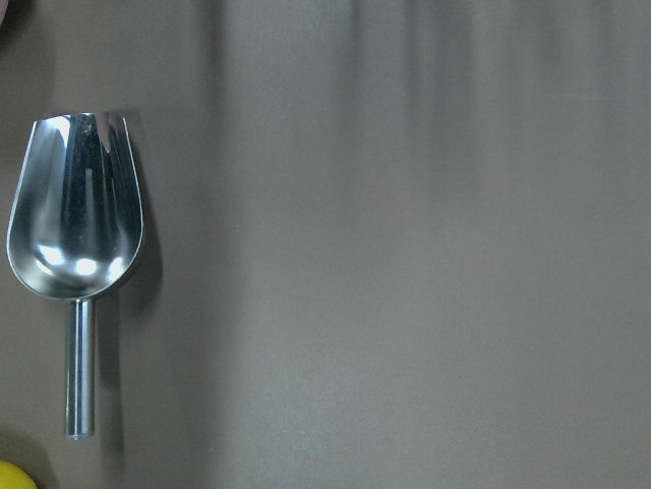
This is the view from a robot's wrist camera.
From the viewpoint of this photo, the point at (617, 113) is 14.9 inches away.
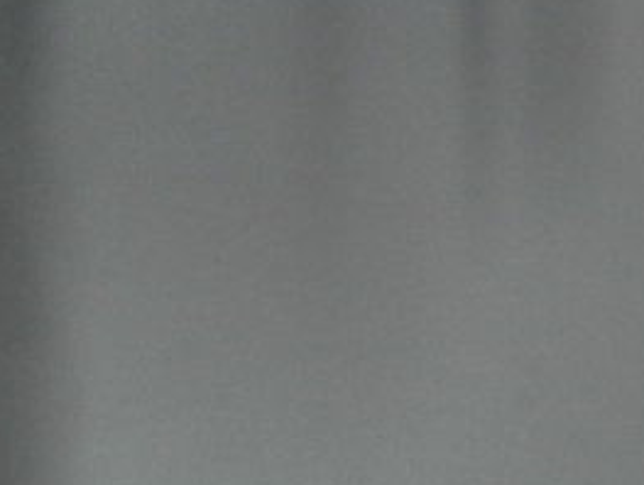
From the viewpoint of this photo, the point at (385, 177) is 15.4 inches away.
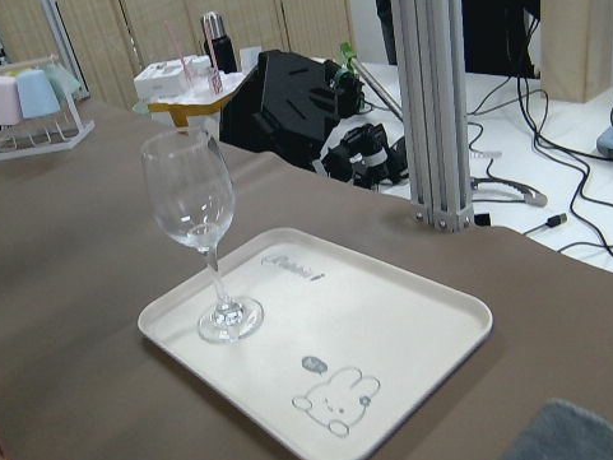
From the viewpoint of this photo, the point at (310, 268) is 25.9 inches away.
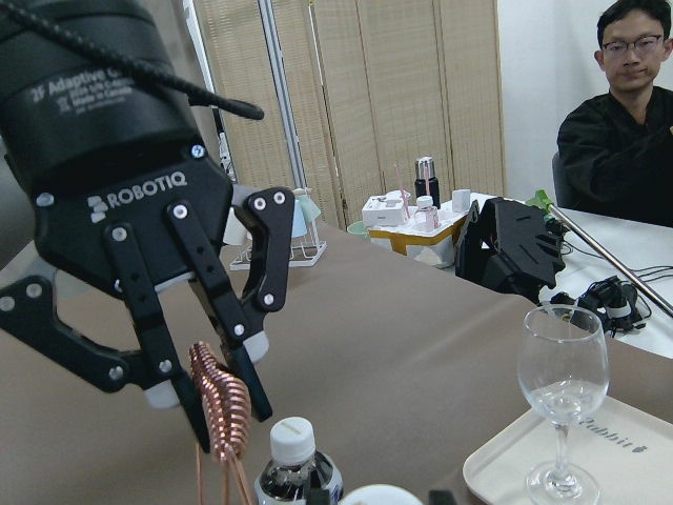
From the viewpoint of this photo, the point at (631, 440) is 21.3 inches away.
